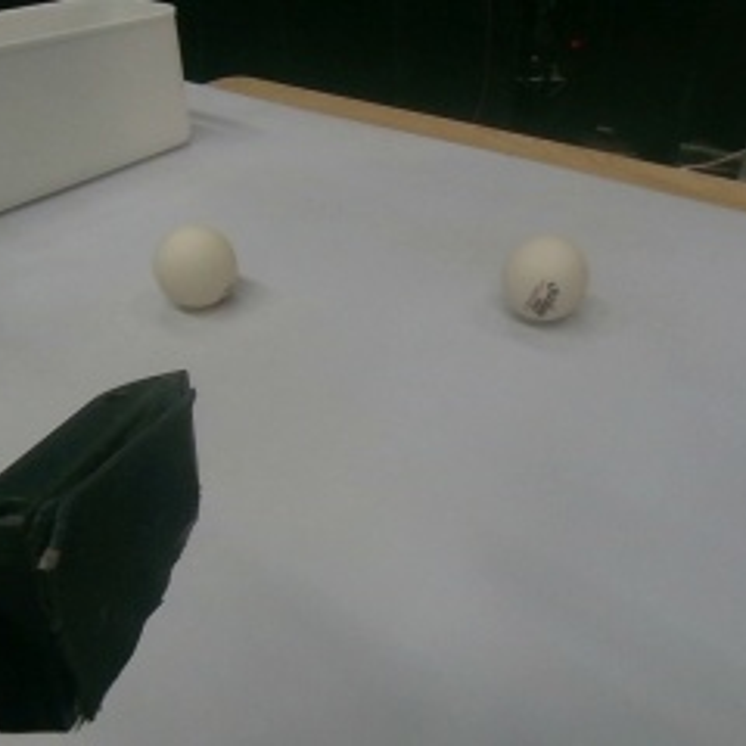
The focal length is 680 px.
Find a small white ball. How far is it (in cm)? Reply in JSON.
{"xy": [197, 256], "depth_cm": 31.6}
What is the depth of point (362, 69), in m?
1.653
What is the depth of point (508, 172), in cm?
46.6
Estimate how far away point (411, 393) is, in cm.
28.5
